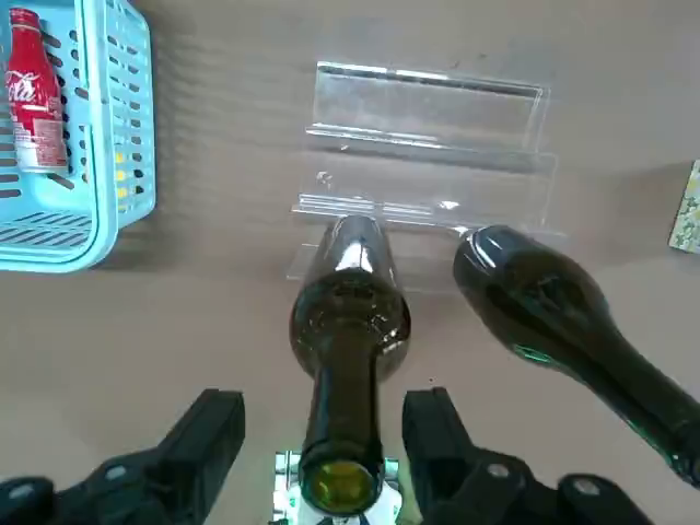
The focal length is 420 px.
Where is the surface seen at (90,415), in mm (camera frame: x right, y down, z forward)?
(-415, 234, 661)

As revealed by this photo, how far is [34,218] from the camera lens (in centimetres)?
52.9

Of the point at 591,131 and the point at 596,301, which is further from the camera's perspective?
the point at 591,131

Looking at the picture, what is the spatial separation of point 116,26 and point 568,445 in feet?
2.732

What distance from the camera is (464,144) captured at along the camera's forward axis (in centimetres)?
55.7

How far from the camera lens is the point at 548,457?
2.234 ft

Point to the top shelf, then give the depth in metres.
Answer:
(405, 174), 0.567 metres

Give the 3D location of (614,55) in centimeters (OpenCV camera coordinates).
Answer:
(32.9, -26.8, 52.9)

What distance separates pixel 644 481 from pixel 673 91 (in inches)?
23.81

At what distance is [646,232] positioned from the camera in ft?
1.923

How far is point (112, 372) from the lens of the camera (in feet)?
2.106

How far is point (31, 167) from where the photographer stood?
51.4 centimetres

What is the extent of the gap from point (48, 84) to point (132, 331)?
341mm

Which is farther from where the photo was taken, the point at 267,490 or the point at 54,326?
the point at 267,490

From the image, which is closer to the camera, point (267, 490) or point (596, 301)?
point (596, 301)

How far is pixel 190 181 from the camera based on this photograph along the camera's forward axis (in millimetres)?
569

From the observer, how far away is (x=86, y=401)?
0.655 m

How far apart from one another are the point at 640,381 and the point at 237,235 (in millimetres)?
495
